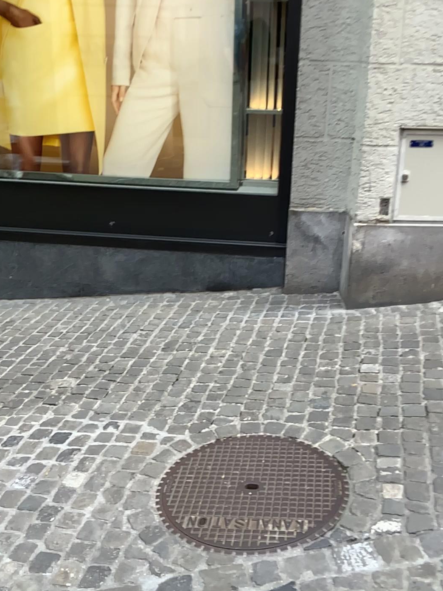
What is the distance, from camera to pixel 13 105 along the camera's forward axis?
4612 millimetres

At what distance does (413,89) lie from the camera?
3745 mm

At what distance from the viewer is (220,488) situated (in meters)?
2.59

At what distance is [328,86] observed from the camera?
4.08 meters

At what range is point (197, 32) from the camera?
429 cm

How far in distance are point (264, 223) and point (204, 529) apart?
2.55 meters

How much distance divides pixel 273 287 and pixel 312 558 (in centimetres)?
260

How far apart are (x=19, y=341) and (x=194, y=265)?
4.18 ft

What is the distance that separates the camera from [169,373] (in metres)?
3.57

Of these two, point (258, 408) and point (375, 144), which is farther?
point (375, 144)

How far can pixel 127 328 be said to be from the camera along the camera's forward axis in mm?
4205

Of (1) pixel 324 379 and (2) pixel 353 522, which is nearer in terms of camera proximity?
(2) pixel 353 522

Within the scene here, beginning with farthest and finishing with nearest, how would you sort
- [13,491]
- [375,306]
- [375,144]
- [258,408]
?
1. [375,306]
2. [375,144]
3. [258,408]
4. [13,491]

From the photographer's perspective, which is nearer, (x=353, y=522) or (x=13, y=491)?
(x=353, y=522)

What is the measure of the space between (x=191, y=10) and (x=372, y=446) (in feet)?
9.65

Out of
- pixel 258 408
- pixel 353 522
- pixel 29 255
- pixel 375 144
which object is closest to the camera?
pixel 353 522

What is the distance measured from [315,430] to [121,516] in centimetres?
93

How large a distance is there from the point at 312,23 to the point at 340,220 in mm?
1197

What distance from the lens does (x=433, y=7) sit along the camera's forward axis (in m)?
3.63

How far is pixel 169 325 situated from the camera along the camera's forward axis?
420 cm

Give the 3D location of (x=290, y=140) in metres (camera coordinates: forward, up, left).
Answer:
(4.31, 0.99, -0.44)

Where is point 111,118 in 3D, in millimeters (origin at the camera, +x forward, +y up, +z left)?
(4545, 1188, 737)

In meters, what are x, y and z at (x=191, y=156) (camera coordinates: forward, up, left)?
(4.56, 0.94, 0.20)
